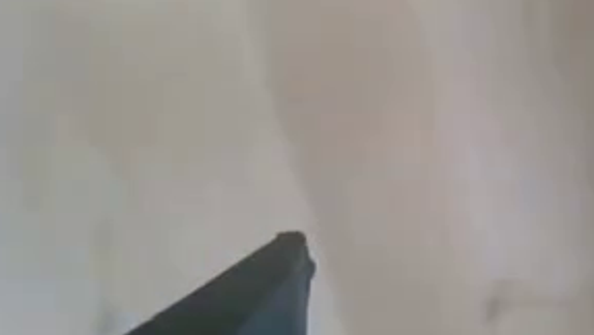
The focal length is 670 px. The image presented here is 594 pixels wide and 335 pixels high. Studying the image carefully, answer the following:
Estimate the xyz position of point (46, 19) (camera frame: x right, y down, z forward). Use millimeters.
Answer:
(-64, -39, 188)

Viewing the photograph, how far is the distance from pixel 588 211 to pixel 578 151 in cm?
2.3

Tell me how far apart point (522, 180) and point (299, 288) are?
0.148 meters

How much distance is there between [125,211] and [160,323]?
132mm

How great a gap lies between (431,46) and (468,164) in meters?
0.041

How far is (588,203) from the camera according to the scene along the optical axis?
0.738ft

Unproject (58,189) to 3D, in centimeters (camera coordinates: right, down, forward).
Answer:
(-6.4, 0.6, 19.9)

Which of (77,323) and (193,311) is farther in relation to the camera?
(77,323)

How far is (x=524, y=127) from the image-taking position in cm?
21.5

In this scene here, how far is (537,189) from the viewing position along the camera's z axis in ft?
0.724

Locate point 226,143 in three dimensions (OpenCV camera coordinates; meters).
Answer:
(-0.019, -0.007, 0.202)

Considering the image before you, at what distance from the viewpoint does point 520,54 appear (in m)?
0.208

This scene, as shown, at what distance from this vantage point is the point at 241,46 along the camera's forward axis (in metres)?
0.196

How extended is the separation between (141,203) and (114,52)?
4.3 cm

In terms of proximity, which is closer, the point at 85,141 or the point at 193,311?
the point at 193,311

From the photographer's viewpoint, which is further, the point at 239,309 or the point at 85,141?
the point at 85,141

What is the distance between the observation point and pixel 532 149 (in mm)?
217

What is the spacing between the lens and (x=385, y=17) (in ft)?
0.656

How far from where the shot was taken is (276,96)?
0.201 meters

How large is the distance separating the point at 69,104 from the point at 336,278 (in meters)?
0.093

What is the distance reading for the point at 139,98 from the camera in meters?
0.196
